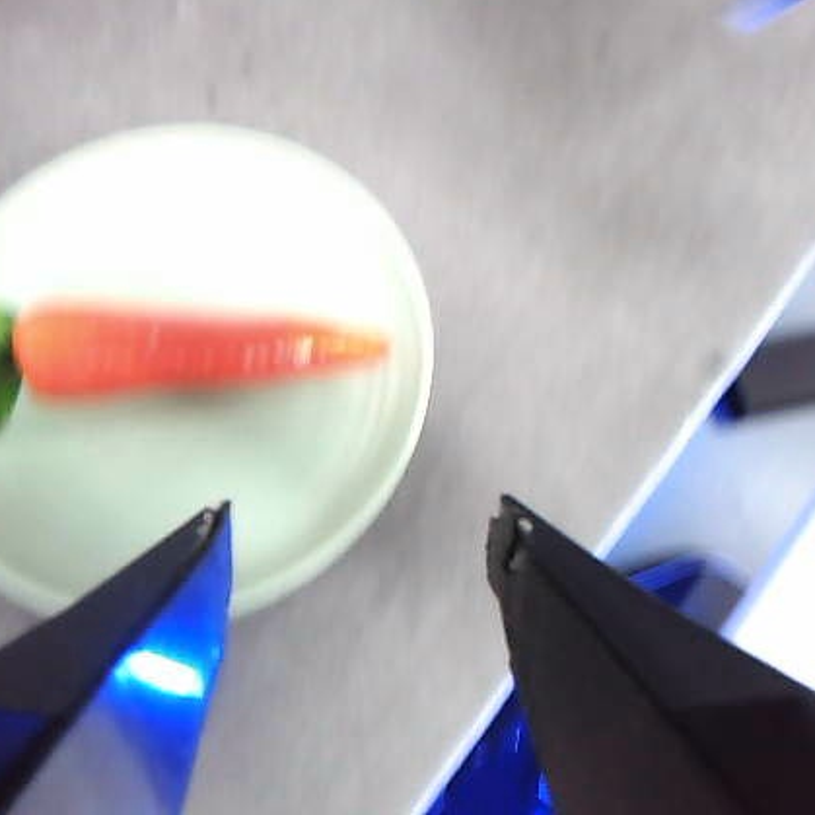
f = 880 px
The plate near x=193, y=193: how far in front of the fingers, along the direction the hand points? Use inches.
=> about 10.8 inches
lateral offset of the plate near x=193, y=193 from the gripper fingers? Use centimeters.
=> 7.5 centimeters to the left
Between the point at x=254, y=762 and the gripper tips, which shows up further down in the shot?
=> the point at x=254, y=762
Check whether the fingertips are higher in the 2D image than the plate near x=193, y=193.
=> no
